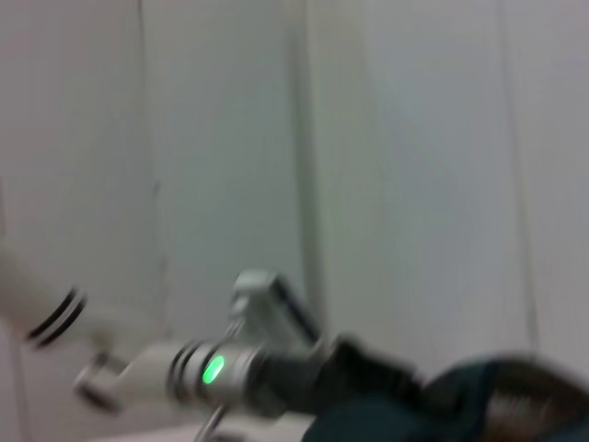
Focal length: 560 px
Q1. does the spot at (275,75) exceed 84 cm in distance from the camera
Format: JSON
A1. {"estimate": true}

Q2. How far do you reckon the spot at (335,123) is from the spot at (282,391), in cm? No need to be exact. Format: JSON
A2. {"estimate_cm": 89}

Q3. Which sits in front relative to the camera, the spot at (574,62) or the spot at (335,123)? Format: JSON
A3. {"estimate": "spot at (574,62)"}

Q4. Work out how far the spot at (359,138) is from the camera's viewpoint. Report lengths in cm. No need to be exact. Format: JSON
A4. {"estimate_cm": 107}

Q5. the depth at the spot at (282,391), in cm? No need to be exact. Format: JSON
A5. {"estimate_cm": 36}

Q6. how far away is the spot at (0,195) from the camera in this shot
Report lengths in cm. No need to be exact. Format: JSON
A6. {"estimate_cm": 125}

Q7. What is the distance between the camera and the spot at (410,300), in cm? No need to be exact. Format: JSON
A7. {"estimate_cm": 92}

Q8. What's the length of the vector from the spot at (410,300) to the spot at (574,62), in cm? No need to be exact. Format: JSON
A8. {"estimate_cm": 47}

